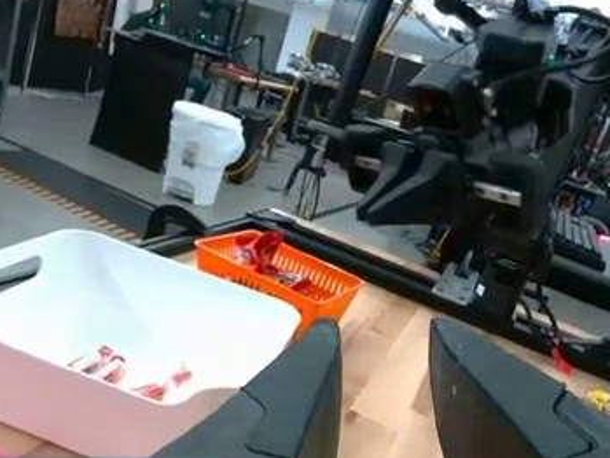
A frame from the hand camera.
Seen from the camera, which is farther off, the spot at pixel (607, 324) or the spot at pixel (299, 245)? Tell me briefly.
Farther: the spot at pixel (607, 324)

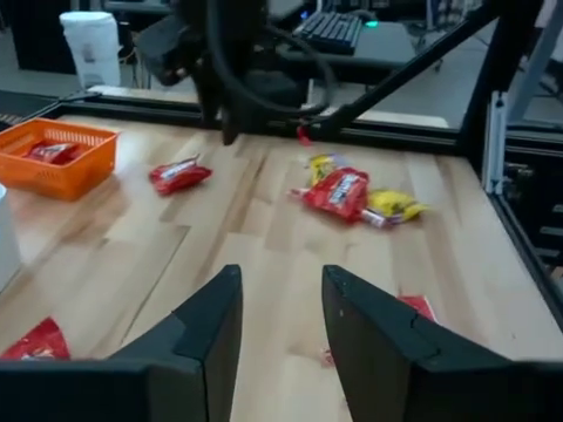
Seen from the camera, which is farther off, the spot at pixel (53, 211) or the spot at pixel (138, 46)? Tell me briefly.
Farther: the spot at pixel (53, 211)

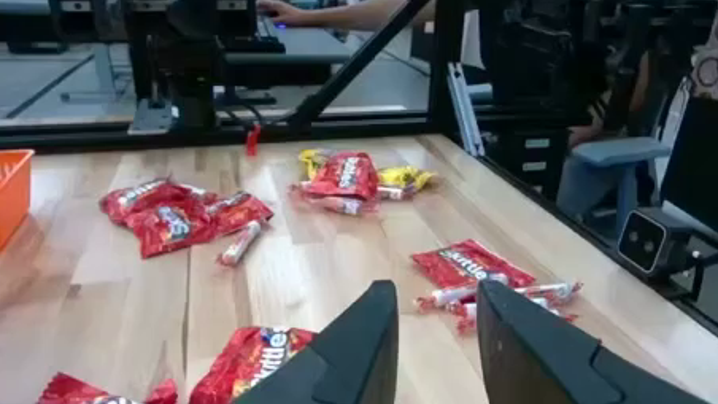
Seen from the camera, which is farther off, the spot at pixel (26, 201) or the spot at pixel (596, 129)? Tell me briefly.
Farther: the spot at pixel (596, 129)

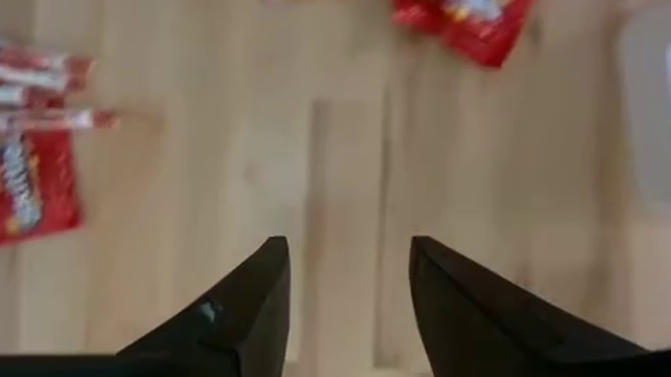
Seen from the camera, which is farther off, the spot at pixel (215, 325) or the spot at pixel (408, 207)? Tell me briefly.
Farther: the spot at pixel (408, 207)

